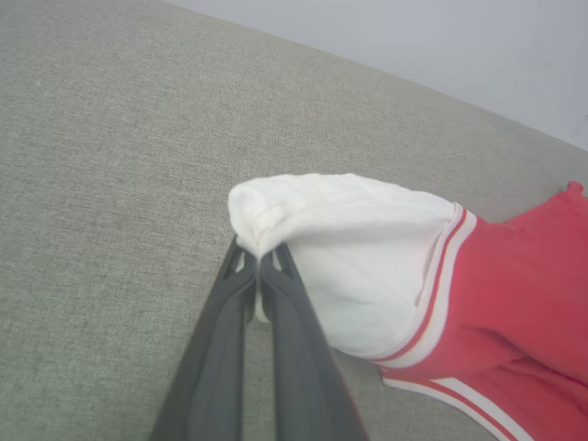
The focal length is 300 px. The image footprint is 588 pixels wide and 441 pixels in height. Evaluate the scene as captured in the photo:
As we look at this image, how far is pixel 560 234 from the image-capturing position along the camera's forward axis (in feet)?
0.95

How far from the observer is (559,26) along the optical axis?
55.1cm

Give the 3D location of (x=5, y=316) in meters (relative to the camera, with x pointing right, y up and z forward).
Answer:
(-0.128, -0.043, 0.121)

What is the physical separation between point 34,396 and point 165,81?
0.750 ft

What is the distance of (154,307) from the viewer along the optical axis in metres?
0.15

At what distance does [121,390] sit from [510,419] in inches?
8.59

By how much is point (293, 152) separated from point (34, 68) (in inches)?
8.21

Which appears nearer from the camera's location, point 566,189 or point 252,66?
point 252,66

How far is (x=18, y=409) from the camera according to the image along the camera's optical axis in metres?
0.11

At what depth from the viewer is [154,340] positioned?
14.0 cm

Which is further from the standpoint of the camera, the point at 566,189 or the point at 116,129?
the point at 566,189

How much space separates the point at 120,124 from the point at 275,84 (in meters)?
0.16

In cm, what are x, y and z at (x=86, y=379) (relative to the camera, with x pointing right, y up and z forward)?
(-9.0, -6.9, 12.4)

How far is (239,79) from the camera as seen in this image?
279 millimetres

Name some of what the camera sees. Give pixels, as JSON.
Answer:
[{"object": "white sleeve", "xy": [344, 245]}]

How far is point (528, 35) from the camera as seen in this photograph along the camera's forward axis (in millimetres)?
563

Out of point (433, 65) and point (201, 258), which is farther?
point (433, 65)

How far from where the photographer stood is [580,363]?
0.661ft
